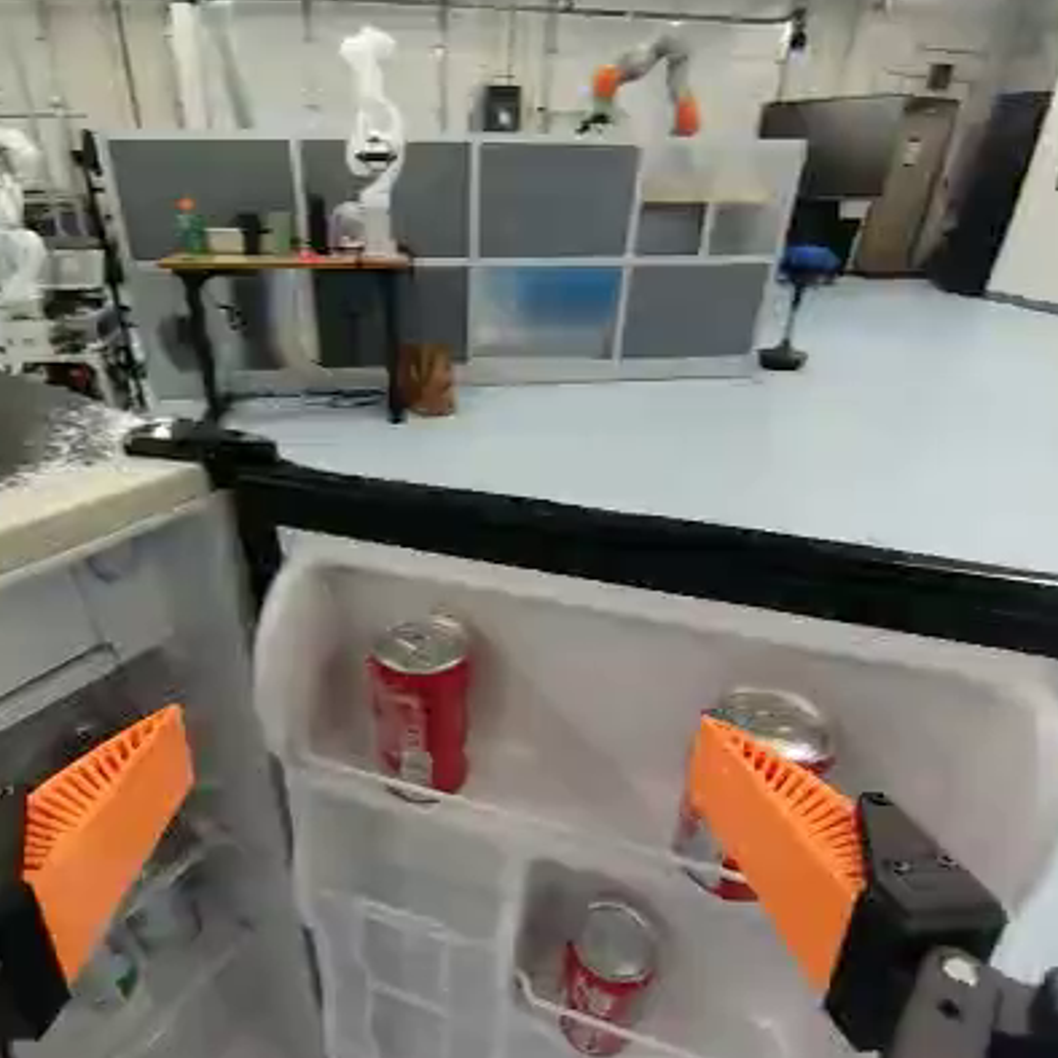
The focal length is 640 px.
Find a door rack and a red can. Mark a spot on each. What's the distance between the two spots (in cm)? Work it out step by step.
Door rack: at (369, 841), depth ≈ 44.4 cm
Red can: at (422, 704), depth ≈ 36.1 cm
Difference in the image plane ≈ 11.7 cm
Depth difference = 44.4 - 36.1 = 8.3 cm
Straight-line distance = √(difference in the image plane² + depth difference²) = √(11.7² + 8.3²) = 14.3 cm
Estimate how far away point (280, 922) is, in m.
0.543
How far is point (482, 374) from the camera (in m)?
3.754
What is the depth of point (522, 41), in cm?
723.9
